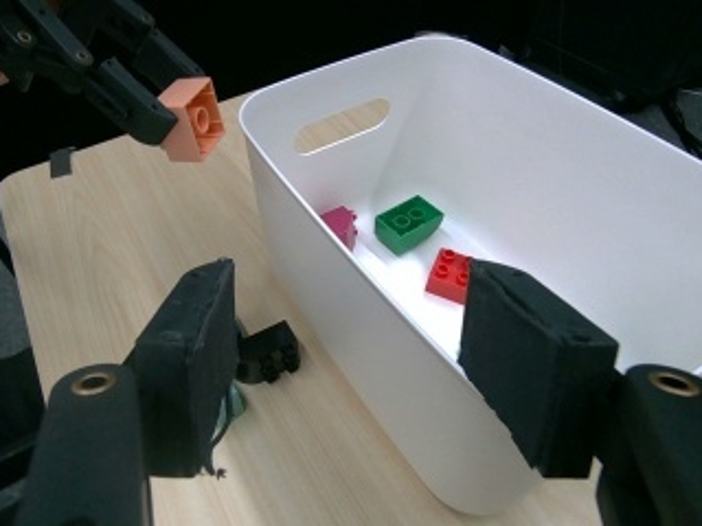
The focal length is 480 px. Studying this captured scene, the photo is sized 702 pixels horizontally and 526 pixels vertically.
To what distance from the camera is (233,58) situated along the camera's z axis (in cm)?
95.7

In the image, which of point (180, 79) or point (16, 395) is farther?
point (16, 395)

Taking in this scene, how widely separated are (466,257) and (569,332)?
0.30 meters

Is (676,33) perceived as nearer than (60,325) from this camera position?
No

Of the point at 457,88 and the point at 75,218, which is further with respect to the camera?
the point at 75,218

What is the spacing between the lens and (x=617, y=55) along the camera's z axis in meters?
1.60

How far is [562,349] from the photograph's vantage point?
72 mm

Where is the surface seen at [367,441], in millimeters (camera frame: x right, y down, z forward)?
(10, 113, 302)

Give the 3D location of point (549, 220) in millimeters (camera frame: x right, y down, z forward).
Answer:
(137, -30, 345)

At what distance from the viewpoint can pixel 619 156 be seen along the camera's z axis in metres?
0.29

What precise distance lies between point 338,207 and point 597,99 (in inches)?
65.58

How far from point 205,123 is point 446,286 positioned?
0.21 meters

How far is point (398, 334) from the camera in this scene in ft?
0.66

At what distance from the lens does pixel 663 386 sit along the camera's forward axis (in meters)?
0.07

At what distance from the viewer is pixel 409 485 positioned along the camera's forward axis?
11.26 inches

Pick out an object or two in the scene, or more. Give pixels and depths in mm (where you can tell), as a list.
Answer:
- magenta brick [343,226]
- small black brick [268,353]: 306 mm

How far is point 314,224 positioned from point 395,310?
63 millimetres

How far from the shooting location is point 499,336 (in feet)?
0.29
